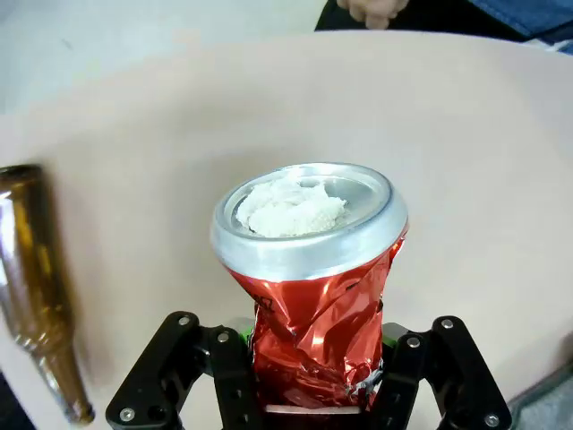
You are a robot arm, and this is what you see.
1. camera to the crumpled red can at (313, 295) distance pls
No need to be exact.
approximately 9 centimeters
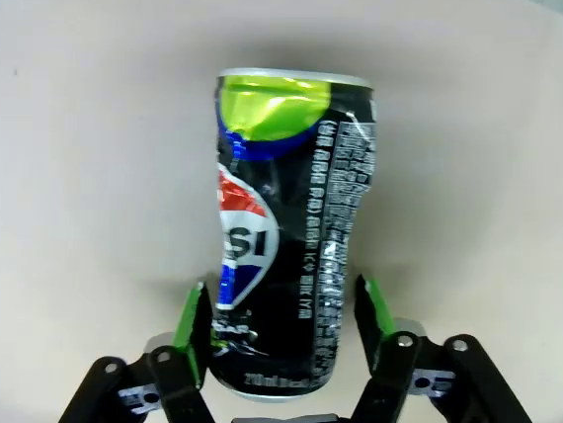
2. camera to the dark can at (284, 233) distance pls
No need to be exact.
approximately 10 centimeters
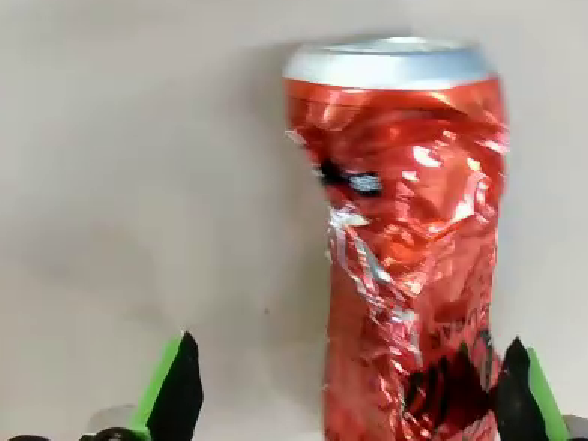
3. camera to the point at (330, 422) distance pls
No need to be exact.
approximately 14 centimeters
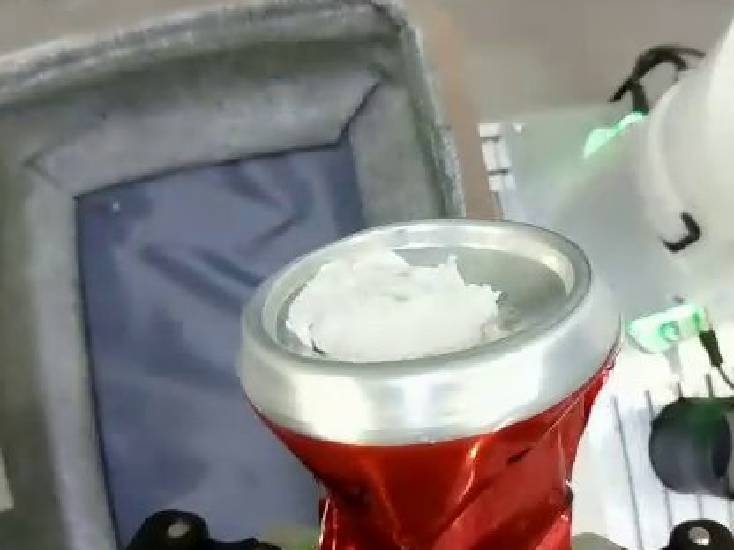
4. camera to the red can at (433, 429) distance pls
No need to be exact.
approximately 8 centimeters
